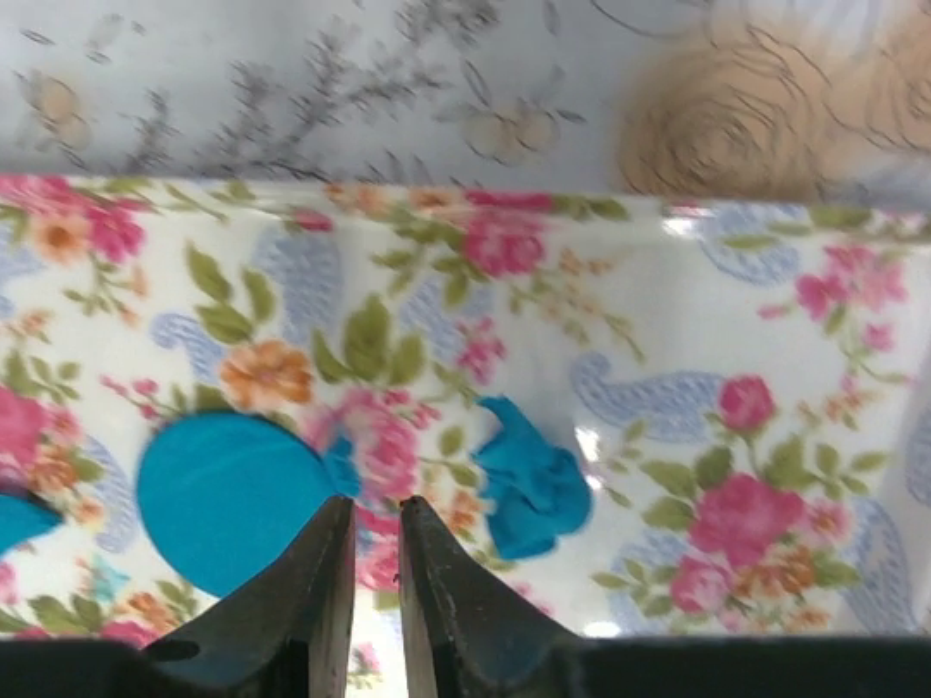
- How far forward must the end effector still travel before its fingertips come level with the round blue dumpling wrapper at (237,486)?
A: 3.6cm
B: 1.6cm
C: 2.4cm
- A
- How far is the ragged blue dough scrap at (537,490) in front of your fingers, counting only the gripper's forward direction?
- 1.6cm
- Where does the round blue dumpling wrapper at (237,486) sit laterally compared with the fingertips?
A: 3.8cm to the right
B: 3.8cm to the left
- B
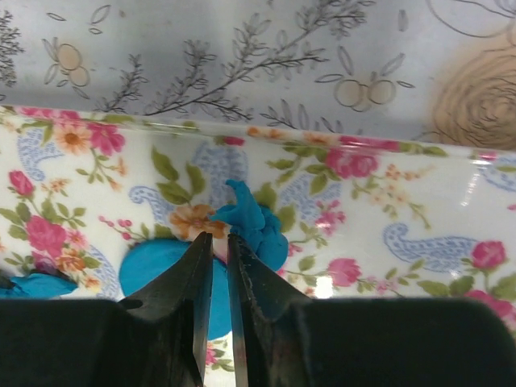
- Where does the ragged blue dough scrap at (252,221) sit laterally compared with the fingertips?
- 1.3cm to the right
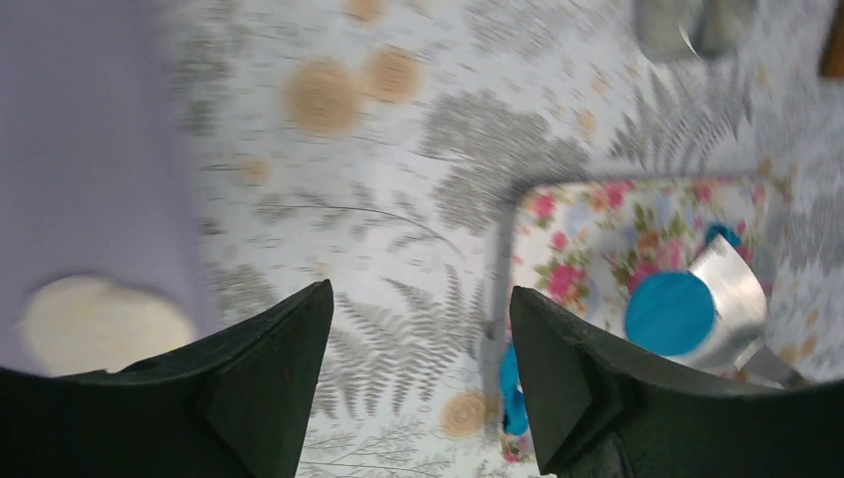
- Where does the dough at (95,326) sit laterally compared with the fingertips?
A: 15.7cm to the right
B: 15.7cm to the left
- B
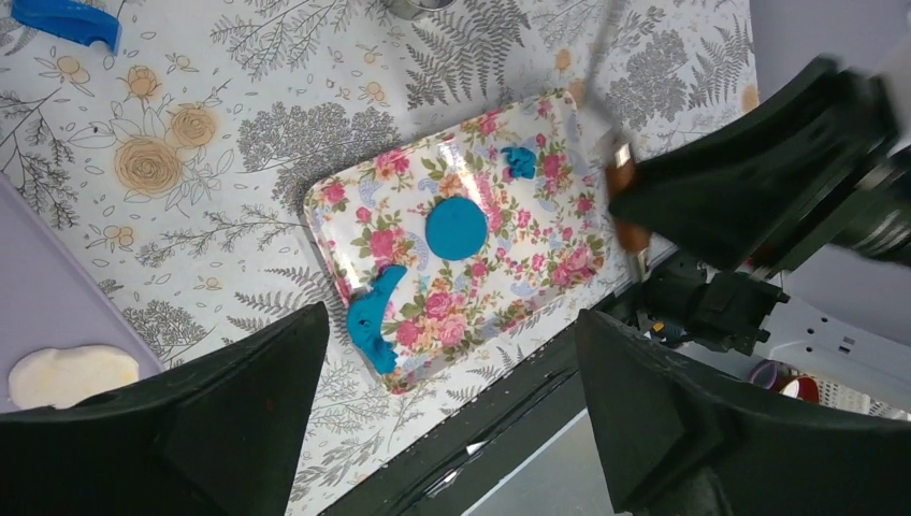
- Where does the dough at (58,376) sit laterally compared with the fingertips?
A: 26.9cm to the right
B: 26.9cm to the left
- B
